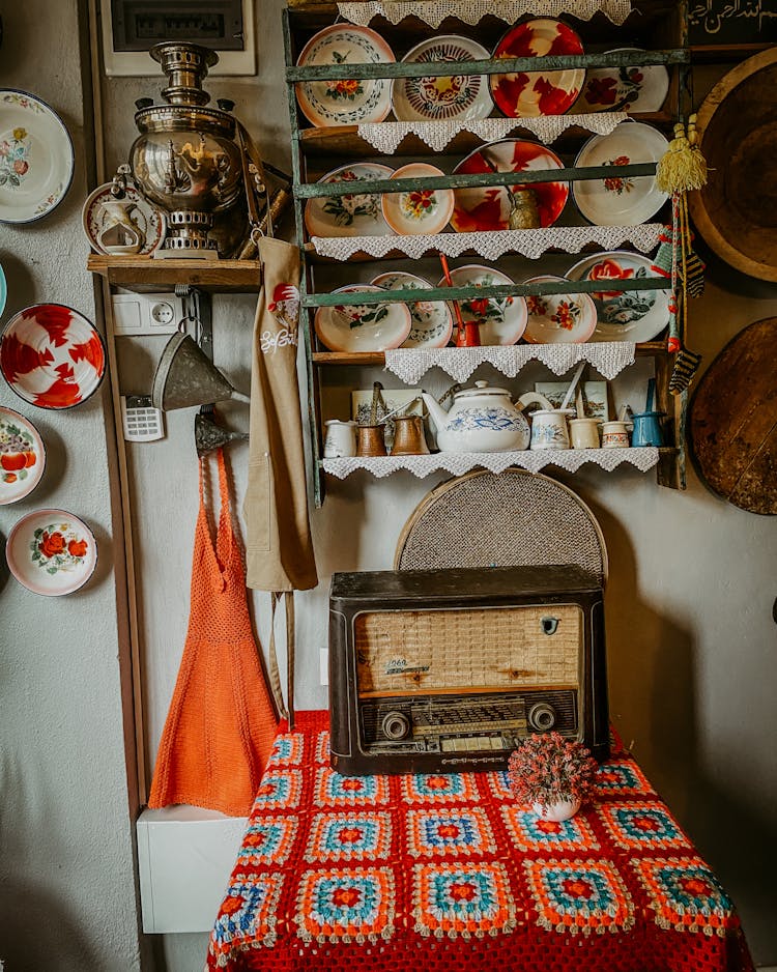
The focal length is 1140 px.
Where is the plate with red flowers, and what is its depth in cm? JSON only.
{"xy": [504, 196], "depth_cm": 252.7}
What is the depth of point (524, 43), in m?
2.416
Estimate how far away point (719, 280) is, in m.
2.615
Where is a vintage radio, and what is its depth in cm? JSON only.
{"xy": [462, 666], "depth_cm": 220.4}
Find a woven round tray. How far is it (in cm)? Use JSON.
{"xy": [501, 525], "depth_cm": 254.1}
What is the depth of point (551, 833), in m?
2.022
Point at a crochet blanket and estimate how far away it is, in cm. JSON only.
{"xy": [463, 875], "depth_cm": 192.5}
